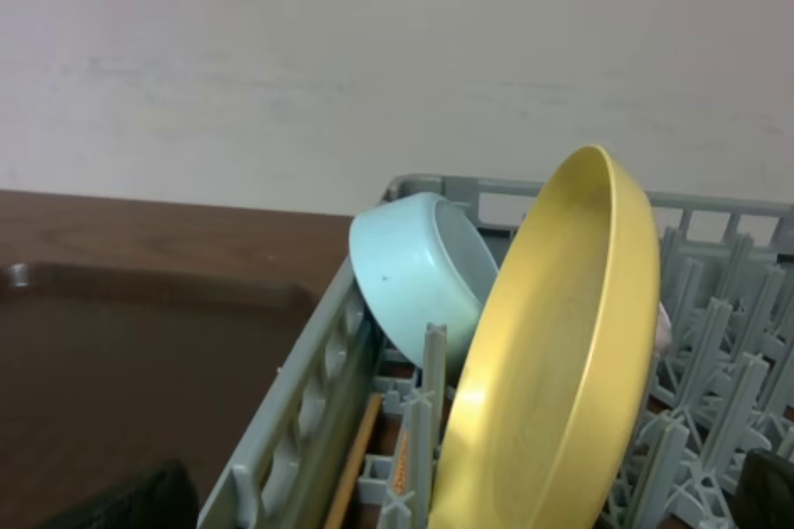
[request] In gripper-forward terms, how far away is the round yellow plate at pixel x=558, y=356 from the tips?
(A) 31 centimetres
(B) 15 centimetres
[reply] B
[request] Does the end effector have to travel left to line up with the round yellow plate?
(A) Yes
(B) No
[reply] B
